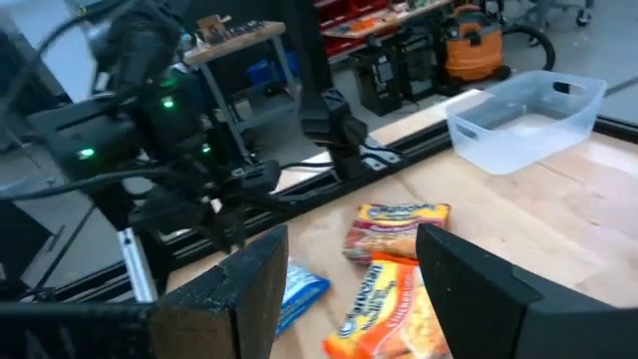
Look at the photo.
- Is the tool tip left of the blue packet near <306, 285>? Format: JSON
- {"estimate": false}
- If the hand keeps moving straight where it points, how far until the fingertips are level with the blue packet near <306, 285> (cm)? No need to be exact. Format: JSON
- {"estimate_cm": 23}
